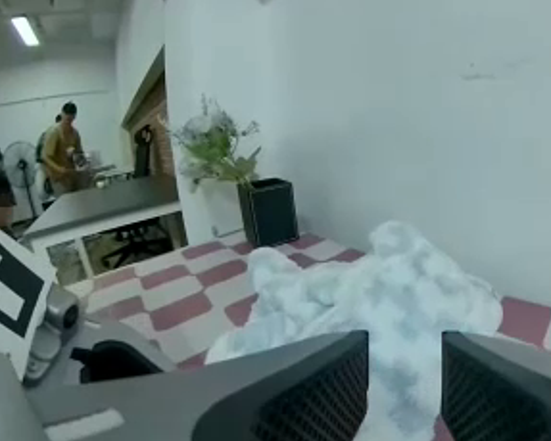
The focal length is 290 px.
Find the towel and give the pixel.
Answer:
(379, 277)

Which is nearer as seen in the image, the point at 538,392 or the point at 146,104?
the point at 538,392

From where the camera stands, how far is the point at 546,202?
24.3 centimetres

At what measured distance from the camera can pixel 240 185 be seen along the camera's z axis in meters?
0.600

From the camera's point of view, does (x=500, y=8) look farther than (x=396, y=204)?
No

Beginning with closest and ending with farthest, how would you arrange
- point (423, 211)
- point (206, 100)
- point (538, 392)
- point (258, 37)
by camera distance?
point (538, 392) < point (423, 211) < point (206, 100) < point (258, 37)

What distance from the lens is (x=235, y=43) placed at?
0.702 m

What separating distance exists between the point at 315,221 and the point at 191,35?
54.4 cm

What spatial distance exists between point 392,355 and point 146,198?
149.0cm

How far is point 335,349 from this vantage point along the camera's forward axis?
3.85 inches

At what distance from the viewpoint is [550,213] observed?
0.241 metres

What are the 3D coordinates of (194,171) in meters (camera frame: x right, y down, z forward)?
(-0.156, -0.091, 0.582)

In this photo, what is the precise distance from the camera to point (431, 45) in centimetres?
32.8

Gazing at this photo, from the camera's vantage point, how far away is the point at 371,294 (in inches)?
9.26

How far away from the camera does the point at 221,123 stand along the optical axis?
55.4cm

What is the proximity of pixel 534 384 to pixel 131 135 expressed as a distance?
406.3 centimetres

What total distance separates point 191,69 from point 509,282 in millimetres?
794

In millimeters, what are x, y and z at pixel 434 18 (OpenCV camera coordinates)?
(203, -295, 310)
